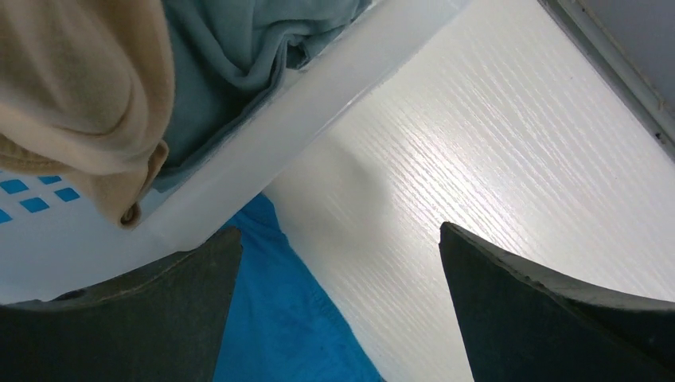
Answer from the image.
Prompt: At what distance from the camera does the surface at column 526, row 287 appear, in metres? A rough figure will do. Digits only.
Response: 0.08

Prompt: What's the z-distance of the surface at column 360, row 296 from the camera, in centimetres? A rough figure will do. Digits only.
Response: 24

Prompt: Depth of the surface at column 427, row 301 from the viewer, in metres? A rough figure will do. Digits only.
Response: 0.24

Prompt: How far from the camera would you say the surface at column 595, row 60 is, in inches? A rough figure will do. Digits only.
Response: 9

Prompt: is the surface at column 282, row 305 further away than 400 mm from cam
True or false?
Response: False

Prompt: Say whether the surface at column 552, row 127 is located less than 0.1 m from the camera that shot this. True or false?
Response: False

